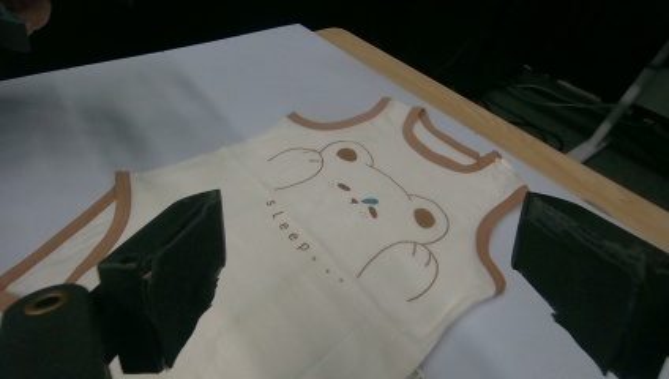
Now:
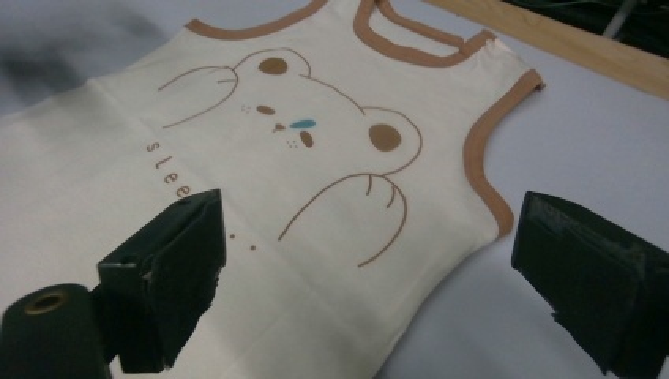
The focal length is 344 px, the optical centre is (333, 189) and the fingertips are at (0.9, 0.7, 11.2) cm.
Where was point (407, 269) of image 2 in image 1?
[438, 306]
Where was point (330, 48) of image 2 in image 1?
[386, 146]
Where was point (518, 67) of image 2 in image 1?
[515, 181]
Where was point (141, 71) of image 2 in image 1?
[256, 145]
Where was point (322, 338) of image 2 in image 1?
[387, 342]
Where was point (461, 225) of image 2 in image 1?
[472, 283]
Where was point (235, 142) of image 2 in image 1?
[325, 207]
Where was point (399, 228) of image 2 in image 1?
[433, 280]
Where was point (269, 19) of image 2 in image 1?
[343, 117]
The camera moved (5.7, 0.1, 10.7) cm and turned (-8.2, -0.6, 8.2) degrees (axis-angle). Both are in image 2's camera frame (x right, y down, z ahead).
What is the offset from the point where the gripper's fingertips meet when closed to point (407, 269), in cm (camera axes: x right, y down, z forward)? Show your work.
In image 1: (438, 306)
Lens distortion: small
Without the rotation = (438, 306) rotated by (8.2, 0.6, -8.2) degrees = (450, 238)
Shift in x = 450 - 407 = 43 px
Pixels from centre = 450 - 333 = 117 px
Depth = (focal length * move right - pixels from centre * move ahead) / shift = (344 * 5.7 - 117 * 10.7) / 43 = (1960.8 - 1251.9) / 43 = 708.9 / 43 = 16.5 cm
Right of the camera = (x - centre x) * depth / focal length = (407 - 333) * 16.5 / 344 = 3.5 cm
Down from the camera = (y - centre y) * depth / focal length = (269 - 189) * 16.5 / 344 = 3.8 cm
Offset = (right, down, depth) - fingertips = (3.5, 3.8, 16.5) - (0.9, 0.7, 11.2) = (2.6, 3.1, 5.3) cm
If I closed now, would that point be between the fingertips? no
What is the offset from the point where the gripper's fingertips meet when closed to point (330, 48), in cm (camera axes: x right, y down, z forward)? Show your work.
In image 1: (386, 146)
Lens distortion: small
Without the rotation = (386, 146) rotated by (8.2, 0.6, -8.2) degrees = (381, 87)
Shift in x = 381 - 330 = 51 px
Pixels from centre = 381 - 333 = 48 px
Depth = (focal length * move right - pixels from centre * move ahead) / shift = (344 * 5.7 - 48 * 10.7) / 51 = (1960.8 - 513.6) / 51 = 1447.2 / 51 = 28.4 cm
Right of the camera = (x - centre x) * depth / focal length = (330 - 333) * 28.4 / 344 = -0.2 cm
Down from the camera = (y - centre y) * depth / focal length = (48 - 189) * 28.4 / 344 = -11.6 cm
Offset = (right, down, depth) - fingertips = (-0.2, -11.6, 28.4) - (0.9, 0.7, 11.2) = (-1.1, -12.3, 17.2) cm
If I closed now, would that point be between the fingertips? no
